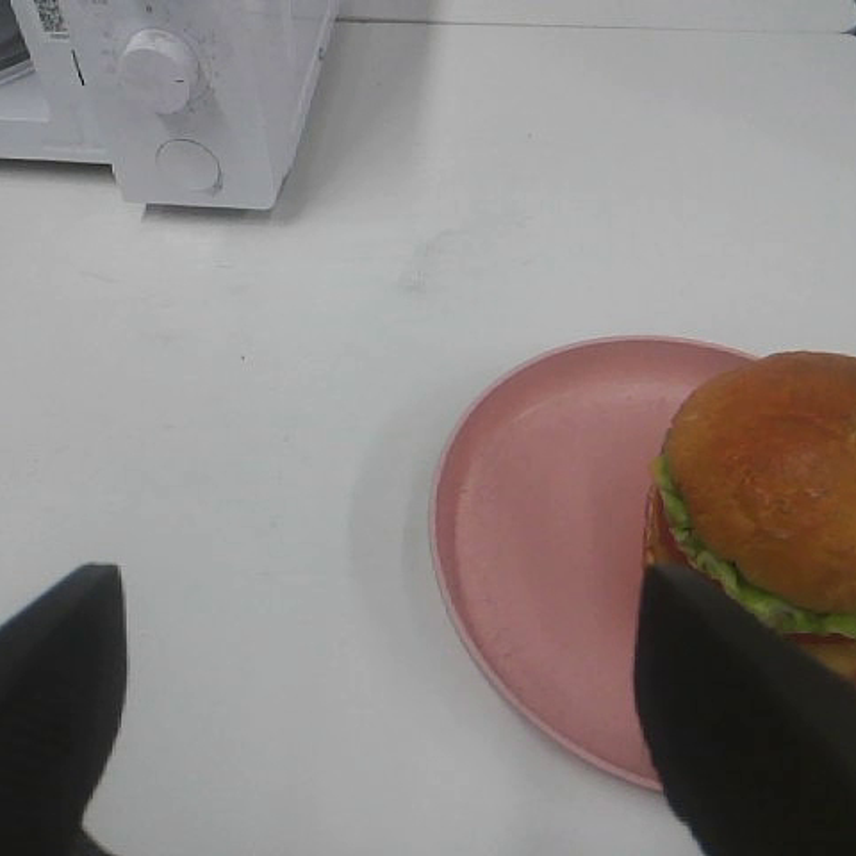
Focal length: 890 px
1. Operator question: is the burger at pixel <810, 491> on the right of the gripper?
yes
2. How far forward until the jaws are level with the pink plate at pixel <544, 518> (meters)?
about 0.239 m
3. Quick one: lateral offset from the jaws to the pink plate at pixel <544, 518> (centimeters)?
right: 7.5 cm
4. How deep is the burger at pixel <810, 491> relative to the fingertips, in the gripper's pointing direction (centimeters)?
about 14.9 cm
